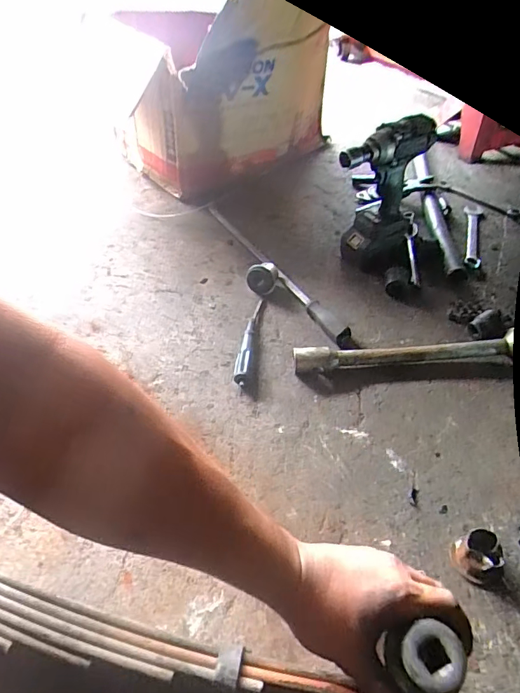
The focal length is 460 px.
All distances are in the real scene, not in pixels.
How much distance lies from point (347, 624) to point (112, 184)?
3.986 ft

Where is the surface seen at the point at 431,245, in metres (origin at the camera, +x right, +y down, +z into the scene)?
(0.340, -0.200, 0.913)

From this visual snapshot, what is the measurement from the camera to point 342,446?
631mm

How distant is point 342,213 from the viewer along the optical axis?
1071 mm

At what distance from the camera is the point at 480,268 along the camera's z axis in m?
0.889

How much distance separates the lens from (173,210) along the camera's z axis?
1079 millimetres

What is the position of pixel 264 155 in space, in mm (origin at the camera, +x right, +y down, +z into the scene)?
(12, -479, 1155)

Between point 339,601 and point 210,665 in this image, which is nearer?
point 339,601

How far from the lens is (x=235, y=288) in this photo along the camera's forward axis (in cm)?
87.4

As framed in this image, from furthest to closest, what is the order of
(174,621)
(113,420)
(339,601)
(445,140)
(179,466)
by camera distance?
1. (445,140)
2. (174,621)
3. (339,601)
4. (179,466)
5. (113,420)

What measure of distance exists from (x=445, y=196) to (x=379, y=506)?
2.556ft

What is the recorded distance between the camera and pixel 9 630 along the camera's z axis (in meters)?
0.433

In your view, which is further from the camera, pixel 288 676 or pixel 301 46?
pixel 301 46

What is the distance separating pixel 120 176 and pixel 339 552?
1.151 m

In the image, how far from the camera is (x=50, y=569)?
0.532 metres

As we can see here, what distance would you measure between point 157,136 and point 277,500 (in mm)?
855

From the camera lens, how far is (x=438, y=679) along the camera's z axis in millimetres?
336

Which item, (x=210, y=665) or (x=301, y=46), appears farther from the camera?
(x=301, y=46)

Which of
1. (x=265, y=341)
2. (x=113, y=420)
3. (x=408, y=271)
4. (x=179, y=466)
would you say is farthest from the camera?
(x=408, y=271)

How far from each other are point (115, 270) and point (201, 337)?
267 millimetres

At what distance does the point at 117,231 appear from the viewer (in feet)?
3.374

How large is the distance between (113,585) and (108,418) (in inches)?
14.09

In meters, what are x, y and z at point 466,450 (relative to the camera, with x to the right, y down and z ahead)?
(0.282, 0.142, 0.630)
